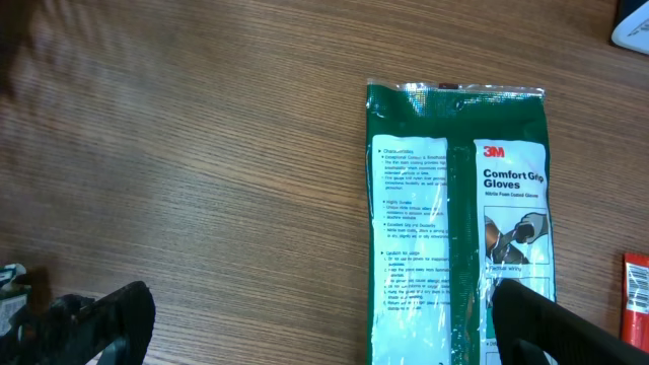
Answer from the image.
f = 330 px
Ignoring left-right and up-down, how far ahead of the fingers along the gripper's axis is the red snack packet seen at [634, 283], in m? Use a full sentence.
Answer:
Along where the gripper points, the separation between its tips and the red snack packet seen at [634, 283] is 0.108 m.
Ignoring left-right and up-down, how far ahead of the fingers along the gripper's axis is the package seen at [458, 156], in m? Use a full sentence.
Answer:
Along where the gripper points, the separation between its tips and the package seen at [458, 156] is 0.144 m.
In this picture, the package seen at [458, 156] is left of the gripper or right? Use a full sentence.
Answer:
With the gripper as reference, the package seen at [458, 156] sits to the right.
L/R offset to the red snack packet seen at [634, 283] from the tips, in m? Use a full sentence.
Answer:
The sideways correction needed to align the end effector with the red snack packet seen at [634, 283] is 0.221 m to the right.
